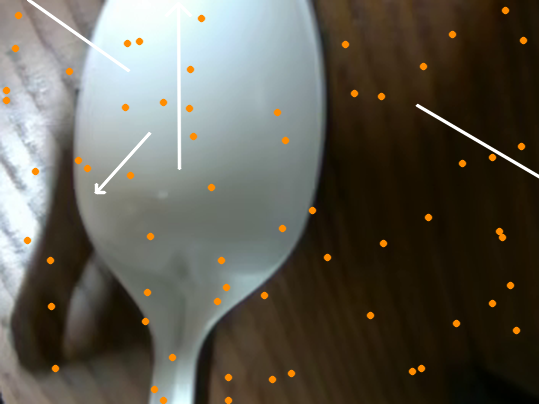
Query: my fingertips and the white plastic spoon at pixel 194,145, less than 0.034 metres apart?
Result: no
